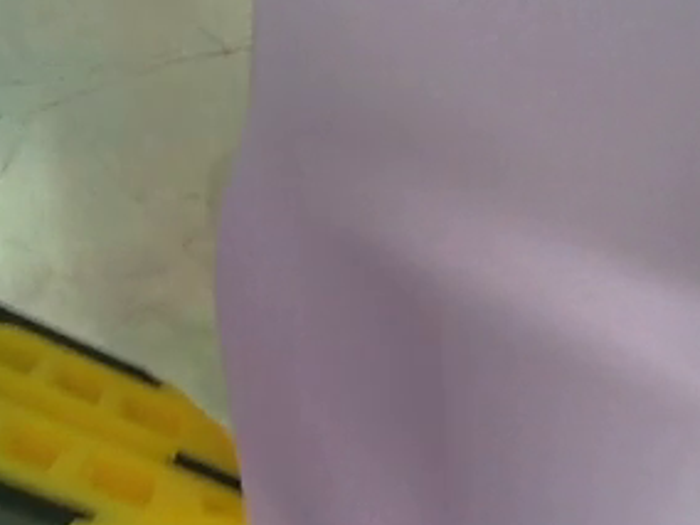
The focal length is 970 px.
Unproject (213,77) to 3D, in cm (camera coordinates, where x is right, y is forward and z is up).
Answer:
(-2.4, 17.3, 3.2)

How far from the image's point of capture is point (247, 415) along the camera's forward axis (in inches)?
7.38

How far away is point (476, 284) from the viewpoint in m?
0.14

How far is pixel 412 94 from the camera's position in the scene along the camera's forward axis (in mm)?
146

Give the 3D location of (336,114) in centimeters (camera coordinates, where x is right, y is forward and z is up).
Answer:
(-0.2, 15.6, 2.3)

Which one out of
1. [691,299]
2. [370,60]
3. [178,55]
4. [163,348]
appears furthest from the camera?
[163,348]

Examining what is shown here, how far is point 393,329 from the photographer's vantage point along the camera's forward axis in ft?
0.52

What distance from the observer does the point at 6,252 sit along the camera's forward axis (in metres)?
0.23

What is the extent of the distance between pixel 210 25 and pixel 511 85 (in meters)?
0.06

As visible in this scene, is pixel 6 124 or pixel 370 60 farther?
pixel 6 124

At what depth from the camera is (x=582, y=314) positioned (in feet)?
0.44

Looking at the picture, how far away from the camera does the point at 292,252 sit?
0.17 m

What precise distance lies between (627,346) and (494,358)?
0.074ft

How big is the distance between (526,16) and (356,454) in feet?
0.27

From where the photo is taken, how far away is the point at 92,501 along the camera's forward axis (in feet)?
0.39

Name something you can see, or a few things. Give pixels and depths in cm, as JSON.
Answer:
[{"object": "lavender strip", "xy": [568, 208], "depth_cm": 13.2}]

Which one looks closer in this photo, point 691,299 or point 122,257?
point 691,299

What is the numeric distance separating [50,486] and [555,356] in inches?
2.77
